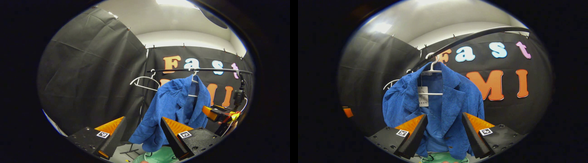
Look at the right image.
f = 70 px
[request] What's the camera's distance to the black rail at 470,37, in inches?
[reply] Looks like 6.4 inches.
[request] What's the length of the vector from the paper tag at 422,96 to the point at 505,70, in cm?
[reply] 76.6 centimeters or so.
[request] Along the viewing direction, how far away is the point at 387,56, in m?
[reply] Around 0.689 meters.
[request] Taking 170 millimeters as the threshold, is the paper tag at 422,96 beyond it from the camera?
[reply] yes
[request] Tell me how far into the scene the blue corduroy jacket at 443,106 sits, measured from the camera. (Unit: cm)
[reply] 25.1 centimeters from the camera.
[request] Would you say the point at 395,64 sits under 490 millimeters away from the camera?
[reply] no
